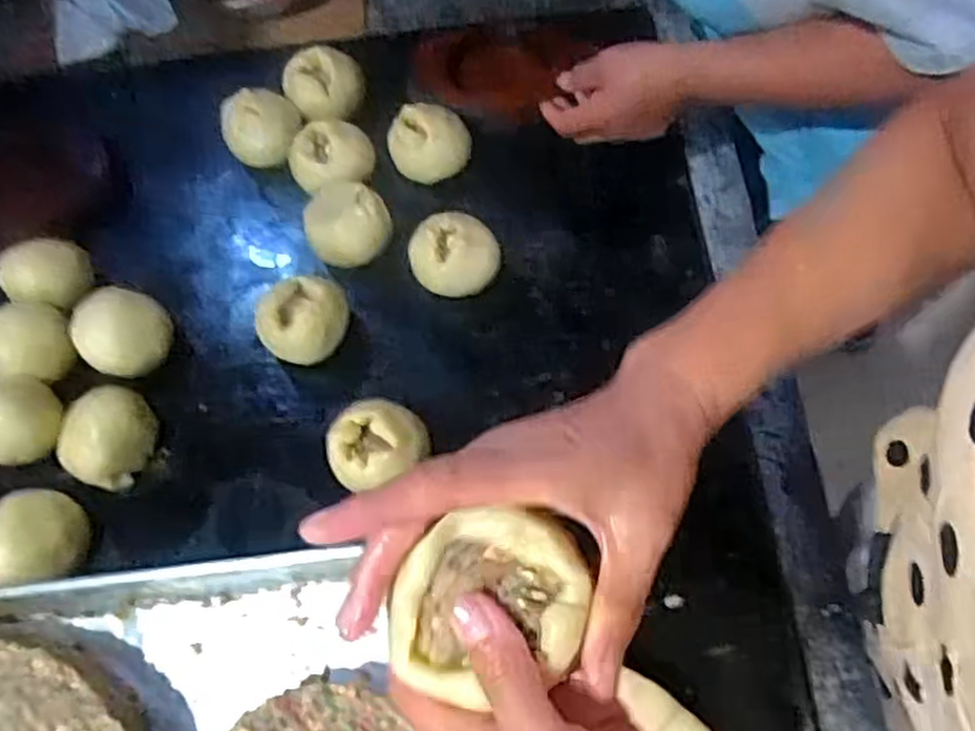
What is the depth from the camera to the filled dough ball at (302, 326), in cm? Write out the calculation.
Edge pixels: (254, 320), (350, 320)
Physical size across the view ≈ 8.5 cm
Size in pixels = 350 − 254 = 96 px
Focal length ≈ 760 px
Distance from the camera = focal length × physical size / size in pixels = 760 × 8.5 / 96 = 67.3 cm
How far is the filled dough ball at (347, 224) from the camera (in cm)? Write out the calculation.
Edge pixels: (303, 224), (392, 224)
Physical size across the view ≈ 8.4 cm
Size in pixels = 392 − 303 = 89 px
Distance from the camera = focal length × physical size / size in pixels = 760 × 8.4 / 89 = 71.7 cm
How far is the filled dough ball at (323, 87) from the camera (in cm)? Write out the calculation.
Edge pixels: (281, 82), (365, 82)
Physical size across the view ≈ 8.7 cm
Size in pixels = 365 − 281 = 84 px
Distance from the camera = focal length × physical size / size in pixels = 760 × 8.7 / 84 = 78.7 cm
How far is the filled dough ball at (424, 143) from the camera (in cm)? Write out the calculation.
Edge pixels: (386, 142), (473, 142)
Physical size across the view ≈ 8.4 cm
Size in pixels = 473 − 386 = 87 px
Distance from the camera = focal length × physical size / size in pixels = 760 × 8.4 / 87 = 73.4 cm
